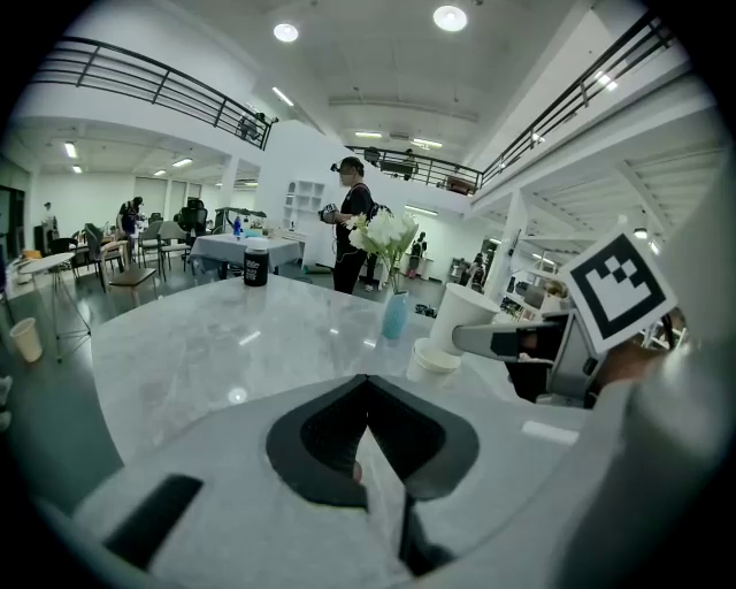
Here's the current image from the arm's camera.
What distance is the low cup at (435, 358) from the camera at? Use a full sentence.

The z-distance from the camera to the low cup at (435, 358) is 22.3 centimetres.

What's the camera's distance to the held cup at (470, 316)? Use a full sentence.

In camera coordinates, the held cup at (470, 316) has a depth of 17.4 centimetres.

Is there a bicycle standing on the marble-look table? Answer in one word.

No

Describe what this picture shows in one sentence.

A fisheye view over a gripper's black jaws shows a pale marble-look table with a vase of white flowers, a black jar and white cups, in a large white room with people, chairs and other tables.

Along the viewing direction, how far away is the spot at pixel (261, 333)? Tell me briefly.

The depth of the spot at pixel (261, 333) is 32.4 centimetres.

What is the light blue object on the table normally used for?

Holding flowers

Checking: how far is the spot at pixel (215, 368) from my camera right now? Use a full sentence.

The spot at pixel (215, 368) is at a depth of 20.6 centimetres.

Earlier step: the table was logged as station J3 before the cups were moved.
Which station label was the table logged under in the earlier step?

Station J3

